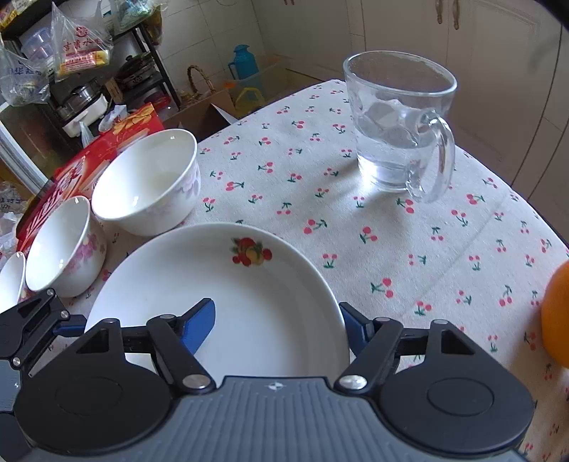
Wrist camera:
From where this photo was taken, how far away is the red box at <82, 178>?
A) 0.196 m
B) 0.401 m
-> B)
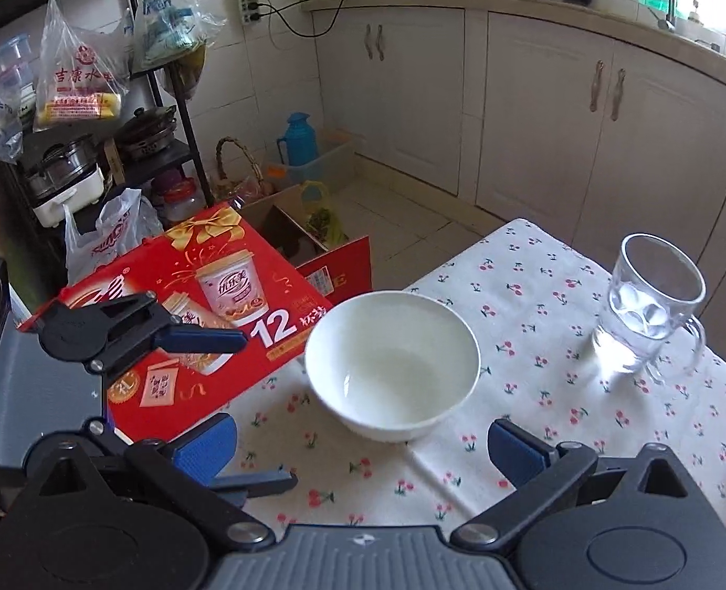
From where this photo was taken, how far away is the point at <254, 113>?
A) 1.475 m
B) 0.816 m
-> A)
